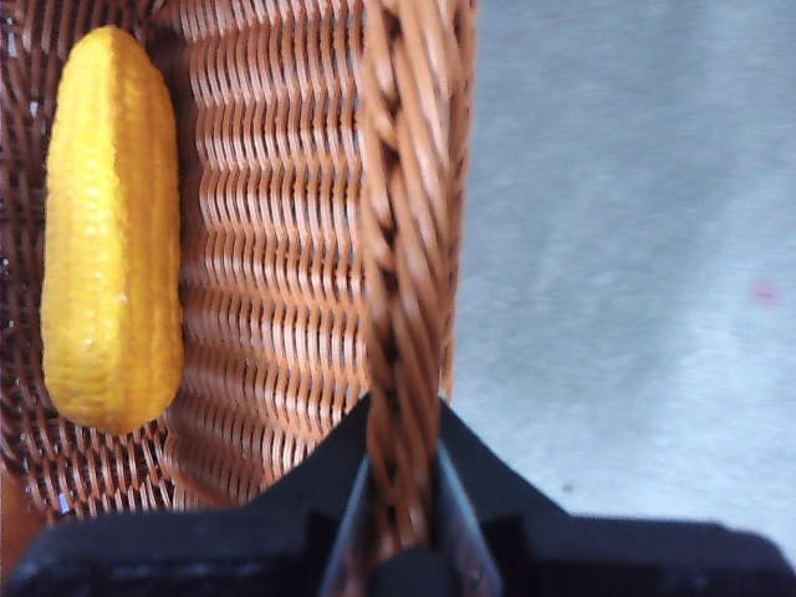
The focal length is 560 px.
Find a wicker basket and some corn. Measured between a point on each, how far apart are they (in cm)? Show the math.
Wicker basket: pixel (271, 80), depth ≈ 18.9 cm
Corn: pixel (112, 338), depth ≈ 19.6 cm
Difference across the image ≈ 10.4 cm
Depth difference = 19.6 − 18.9 = 0.7 cm
Straight-line distance = √(difference across the image² + depth difference²) = √(10.4² + 0.7²) = 10.4 cm
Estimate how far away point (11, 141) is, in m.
0.218
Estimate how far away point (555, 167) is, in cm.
27.8
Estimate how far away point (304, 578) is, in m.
0.054
